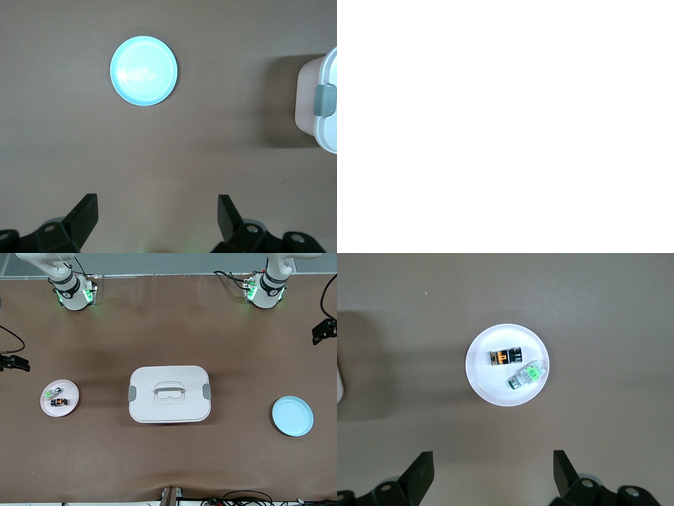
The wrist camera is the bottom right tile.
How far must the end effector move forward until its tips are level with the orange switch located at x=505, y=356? 0.273 metres
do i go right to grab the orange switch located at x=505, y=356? Yes
